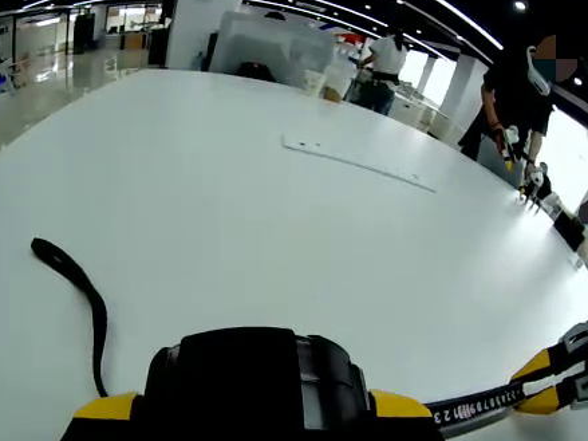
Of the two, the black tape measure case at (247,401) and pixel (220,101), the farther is pixel (220,101).
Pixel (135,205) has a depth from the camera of 9 inches.
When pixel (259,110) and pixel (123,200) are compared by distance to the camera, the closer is pixel (123,200).
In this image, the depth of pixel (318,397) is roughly 3 inches.
